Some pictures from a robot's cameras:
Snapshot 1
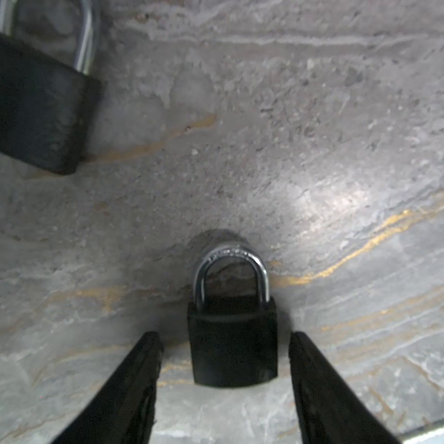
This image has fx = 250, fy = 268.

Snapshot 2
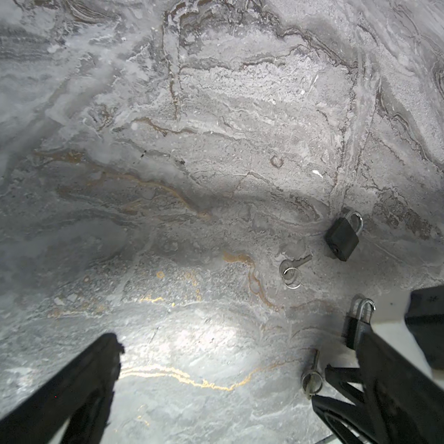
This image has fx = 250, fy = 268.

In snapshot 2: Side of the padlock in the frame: right.
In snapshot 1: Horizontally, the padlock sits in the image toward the left.
